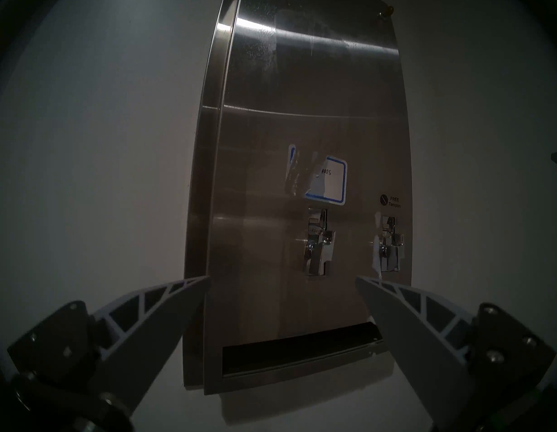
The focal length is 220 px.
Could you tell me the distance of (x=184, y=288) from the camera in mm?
91

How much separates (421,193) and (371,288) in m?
0.441

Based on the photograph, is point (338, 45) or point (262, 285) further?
point (338, 45)

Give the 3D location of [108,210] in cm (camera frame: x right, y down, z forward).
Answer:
(-18.1, -0.6, 21.7)

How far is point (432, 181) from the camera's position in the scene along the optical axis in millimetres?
465

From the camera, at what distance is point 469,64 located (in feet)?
1.450

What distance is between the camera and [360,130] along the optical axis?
297mm

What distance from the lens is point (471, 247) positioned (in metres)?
0.466

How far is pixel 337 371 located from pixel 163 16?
587 mm

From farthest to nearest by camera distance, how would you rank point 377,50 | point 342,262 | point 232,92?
point 377,50 > point 342,262 > point 232,92

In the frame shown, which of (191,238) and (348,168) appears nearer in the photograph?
(191,238)

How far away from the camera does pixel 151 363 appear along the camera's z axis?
6.9cm

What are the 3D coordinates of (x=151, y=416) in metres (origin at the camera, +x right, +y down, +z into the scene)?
(-0.155, 0.243, 0.209)

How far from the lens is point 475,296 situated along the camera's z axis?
1.458 feet

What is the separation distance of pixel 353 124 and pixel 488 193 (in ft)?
1.353

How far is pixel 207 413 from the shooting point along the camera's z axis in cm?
23.8

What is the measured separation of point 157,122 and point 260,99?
4.85 inches

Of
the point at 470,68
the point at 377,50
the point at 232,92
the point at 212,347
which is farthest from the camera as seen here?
the point at 470,68

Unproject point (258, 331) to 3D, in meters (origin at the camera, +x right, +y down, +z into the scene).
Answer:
(-0.021, 0.120, 0.220)

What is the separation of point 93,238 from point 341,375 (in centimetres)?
39.7

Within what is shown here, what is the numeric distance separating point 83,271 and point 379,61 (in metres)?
0.507

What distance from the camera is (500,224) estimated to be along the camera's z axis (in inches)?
15.75
